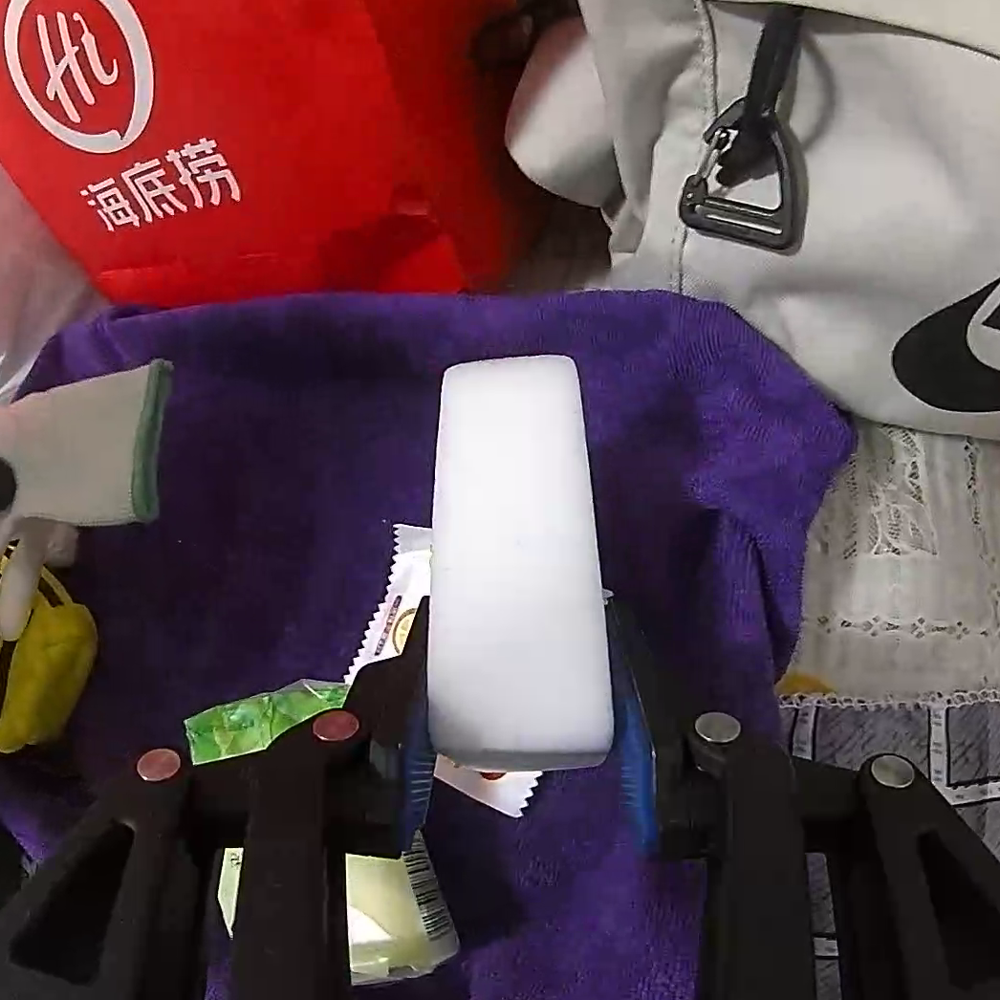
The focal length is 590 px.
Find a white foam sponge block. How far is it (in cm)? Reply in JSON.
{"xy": [516, 597], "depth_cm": 10.0}
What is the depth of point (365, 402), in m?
0.20
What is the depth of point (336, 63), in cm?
12.7
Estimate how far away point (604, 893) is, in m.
0.10
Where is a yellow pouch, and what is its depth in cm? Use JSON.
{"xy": [38, 671], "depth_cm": 13.8}
